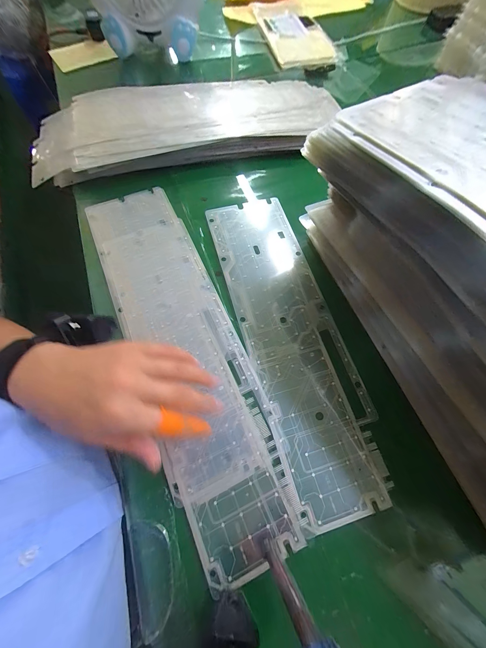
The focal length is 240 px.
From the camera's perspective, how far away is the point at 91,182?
392 millimetres

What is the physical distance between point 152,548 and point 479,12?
993mm

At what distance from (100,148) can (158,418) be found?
0.410 metres

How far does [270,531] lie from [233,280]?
278 millimetres

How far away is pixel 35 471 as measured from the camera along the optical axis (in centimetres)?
18.8

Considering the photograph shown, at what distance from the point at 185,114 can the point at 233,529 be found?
60.7cm

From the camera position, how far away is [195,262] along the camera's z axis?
1.125 ft

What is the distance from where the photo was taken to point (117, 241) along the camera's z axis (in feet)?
1.148

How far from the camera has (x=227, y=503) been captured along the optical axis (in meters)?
0.237

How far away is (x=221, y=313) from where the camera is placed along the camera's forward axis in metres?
0.313

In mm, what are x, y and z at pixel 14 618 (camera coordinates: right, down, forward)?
(-132, 170, 141)

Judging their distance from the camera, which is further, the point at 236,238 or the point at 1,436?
the point at 236,238

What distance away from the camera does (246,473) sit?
0.808 feet

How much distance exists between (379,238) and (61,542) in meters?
0.363

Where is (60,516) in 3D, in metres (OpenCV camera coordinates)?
(-0.141, 0.149, 0.188)

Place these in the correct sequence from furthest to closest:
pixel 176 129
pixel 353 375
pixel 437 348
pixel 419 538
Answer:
pixel 419 538, pixel 176 129, pixel 353 375, pixel 437 348

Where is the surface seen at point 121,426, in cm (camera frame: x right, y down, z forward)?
(-9.1, 7.7, 18.2)

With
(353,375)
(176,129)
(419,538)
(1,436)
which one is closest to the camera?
(1,436)

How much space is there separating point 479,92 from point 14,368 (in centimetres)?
41.8

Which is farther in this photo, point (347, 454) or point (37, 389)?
point (347, 454)

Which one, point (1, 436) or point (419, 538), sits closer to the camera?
point (1, 436)

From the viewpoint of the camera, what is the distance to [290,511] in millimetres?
235

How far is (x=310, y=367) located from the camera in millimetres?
289
